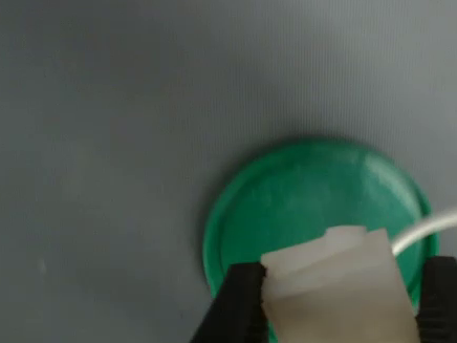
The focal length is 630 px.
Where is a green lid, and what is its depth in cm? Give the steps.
Pixel: (312, 186)
Endpoints: (204, 234), (401, 170)
Apparent span = √((401 − 204)² + (234 − 170)²) = 207 px
Real span ≈ 7.5 cm
Distance from the camera = focal length × real span / apparent span = 630 × 7.5 / 207 = 22.8 cm
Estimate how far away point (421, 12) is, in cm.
21.1
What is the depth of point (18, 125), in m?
0.219
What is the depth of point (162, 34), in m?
0.210
